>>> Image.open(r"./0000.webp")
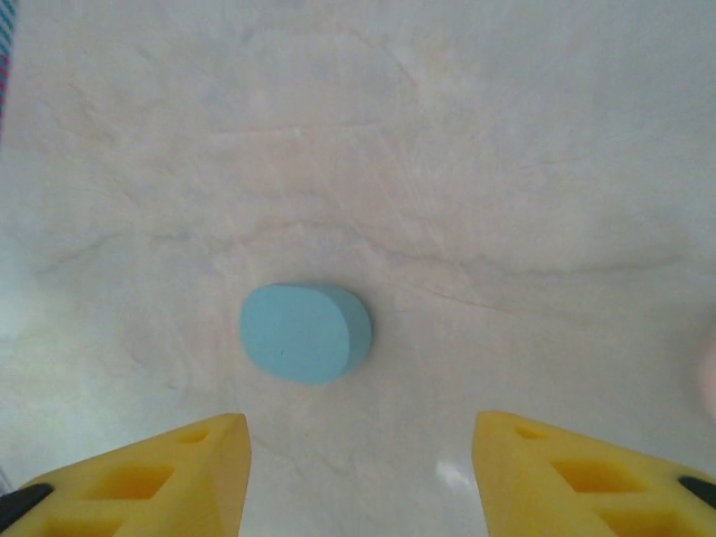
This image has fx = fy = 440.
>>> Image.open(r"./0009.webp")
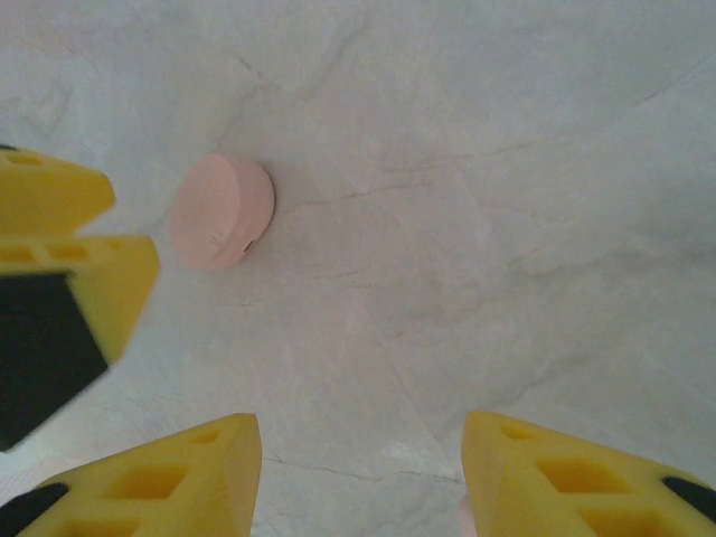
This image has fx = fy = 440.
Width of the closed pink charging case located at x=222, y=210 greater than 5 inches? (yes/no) no
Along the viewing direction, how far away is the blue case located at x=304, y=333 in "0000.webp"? 7.1 inches.
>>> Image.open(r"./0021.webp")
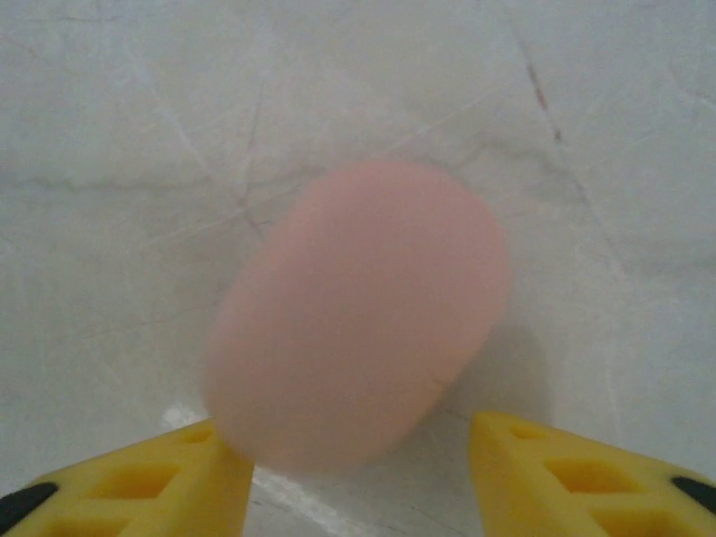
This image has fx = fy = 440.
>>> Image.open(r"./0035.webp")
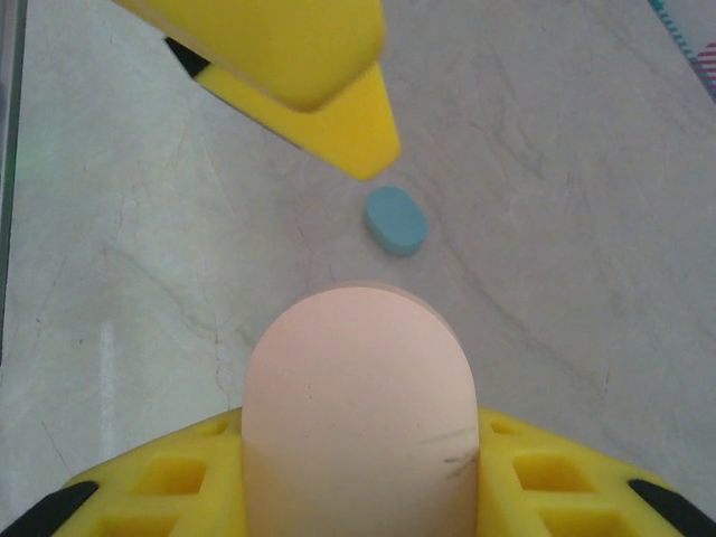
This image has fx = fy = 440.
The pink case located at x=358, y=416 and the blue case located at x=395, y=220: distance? Estimated: 11.7 inches.
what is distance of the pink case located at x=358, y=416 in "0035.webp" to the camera Depth: 2.8 inches.
